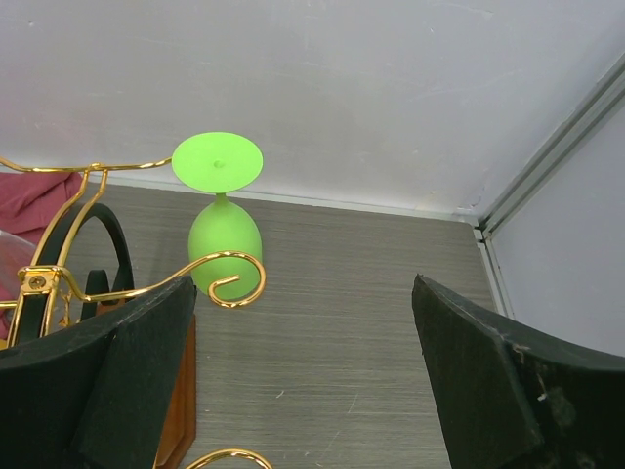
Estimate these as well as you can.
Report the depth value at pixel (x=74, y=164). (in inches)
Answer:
24.2 inches.
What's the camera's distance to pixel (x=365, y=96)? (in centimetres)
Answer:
51.2 centimetres.
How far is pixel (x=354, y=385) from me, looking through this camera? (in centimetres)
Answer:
49.4 centimetres.
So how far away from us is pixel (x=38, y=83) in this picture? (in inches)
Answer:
19.6 inches.
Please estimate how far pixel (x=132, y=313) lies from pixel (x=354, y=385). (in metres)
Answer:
0.439 metres.
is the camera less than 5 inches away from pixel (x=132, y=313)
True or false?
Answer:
True.
